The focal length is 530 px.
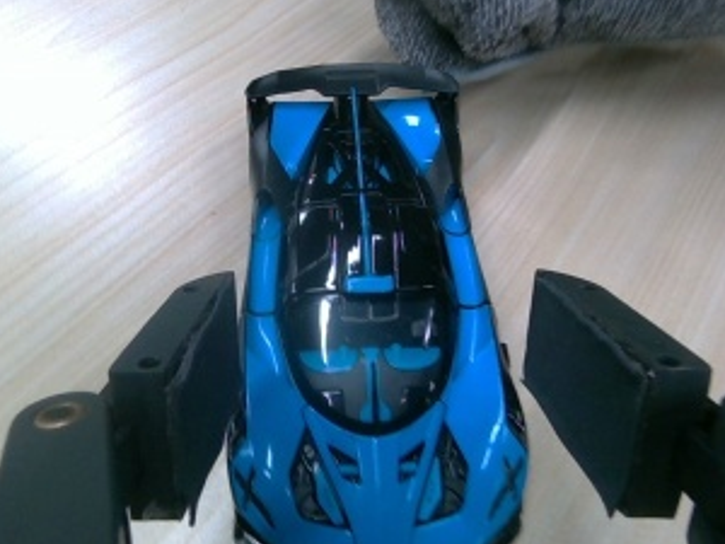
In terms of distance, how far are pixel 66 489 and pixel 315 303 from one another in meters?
0.081

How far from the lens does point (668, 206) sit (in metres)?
0.193

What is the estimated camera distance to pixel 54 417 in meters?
0.064

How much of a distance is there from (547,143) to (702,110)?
73mm

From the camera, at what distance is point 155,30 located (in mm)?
239

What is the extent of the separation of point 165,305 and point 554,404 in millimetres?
69

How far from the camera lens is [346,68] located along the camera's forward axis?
0.175 meters

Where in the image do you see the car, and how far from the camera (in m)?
(370, 349), 0.127 m

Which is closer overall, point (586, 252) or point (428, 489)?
point (428, 489)

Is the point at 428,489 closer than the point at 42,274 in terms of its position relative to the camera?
Yes

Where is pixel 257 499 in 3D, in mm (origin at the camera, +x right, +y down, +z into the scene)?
(-23, 49, 111)

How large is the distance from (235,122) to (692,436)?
0.185 meters

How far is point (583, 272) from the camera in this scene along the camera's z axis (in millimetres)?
175

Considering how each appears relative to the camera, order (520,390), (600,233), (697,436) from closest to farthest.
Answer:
1. (697,436)
2. (520,390)
3. (600,233)

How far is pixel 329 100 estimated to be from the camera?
0.564 ft

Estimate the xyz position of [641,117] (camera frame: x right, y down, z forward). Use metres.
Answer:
(0.114, -0.063, 0.220)

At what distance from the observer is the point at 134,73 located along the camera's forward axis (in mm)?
221

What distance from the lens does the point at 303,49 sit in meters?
0.236
